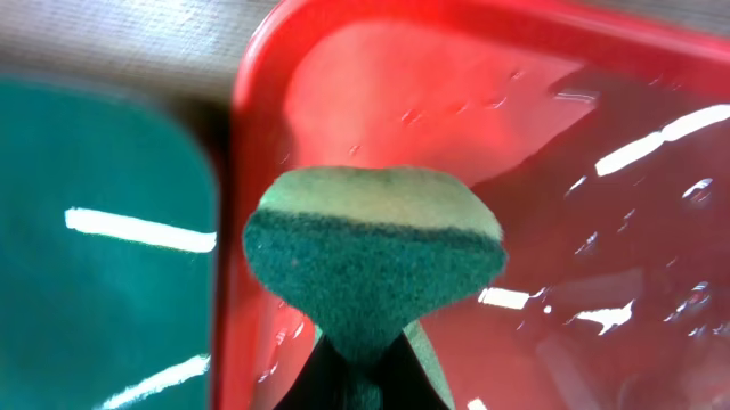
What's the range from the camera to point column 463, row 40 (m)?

Maybe 0.121m.

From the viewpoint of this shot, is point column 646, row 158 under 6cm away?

no

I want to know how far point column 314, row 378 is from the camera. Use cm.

6.7cm, roughly.

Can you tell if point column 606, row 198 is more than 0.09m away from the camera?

yes

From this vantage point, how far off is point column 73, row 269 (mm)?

I'd estimate 158mm.

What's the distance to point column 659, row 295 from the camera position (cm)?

Approximately 17.2cm.

